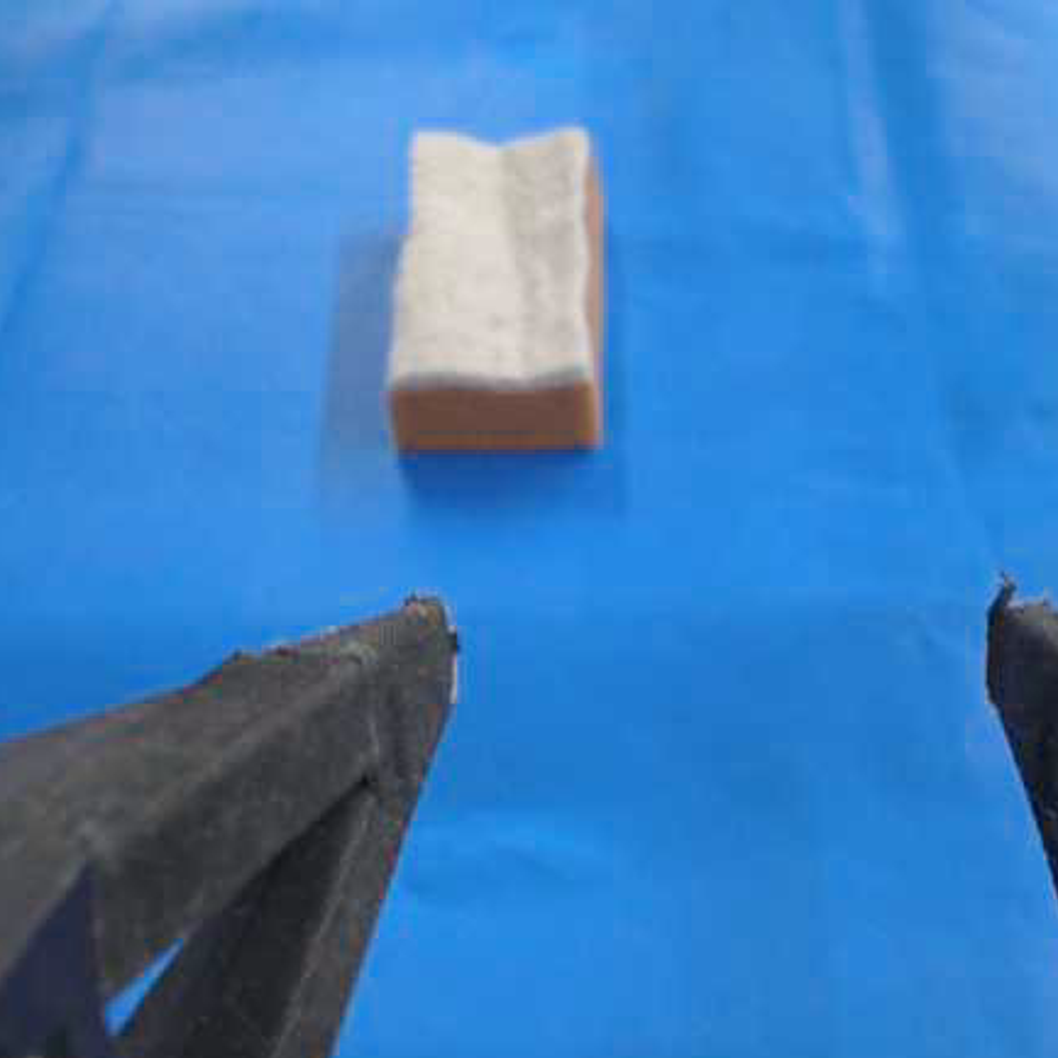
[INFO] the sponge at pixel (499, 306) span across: 5.8 cm
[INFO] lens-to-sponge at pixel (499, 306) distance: 42.4 cm
